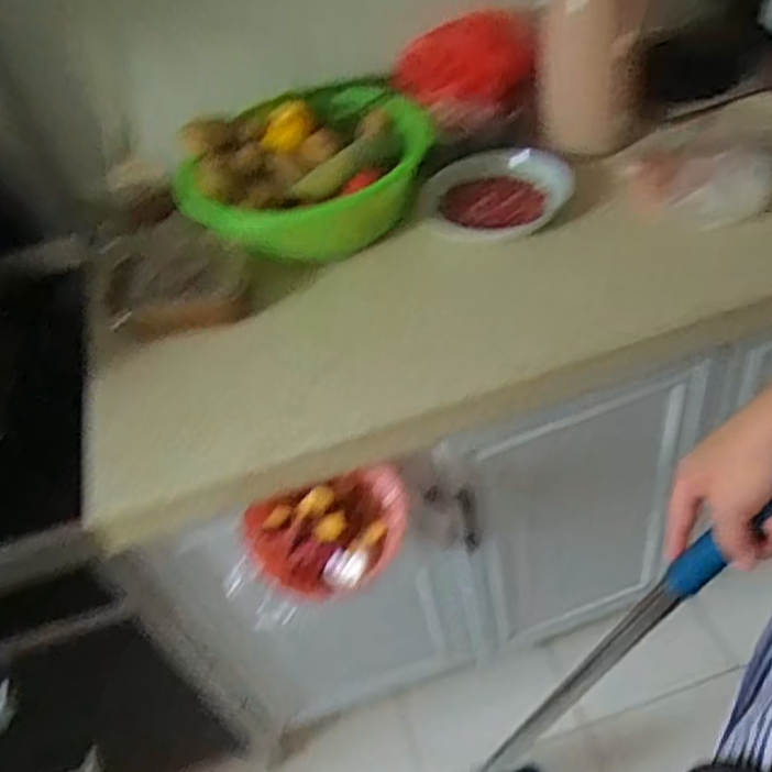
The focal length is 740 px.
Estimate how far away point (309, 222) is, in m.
0.94
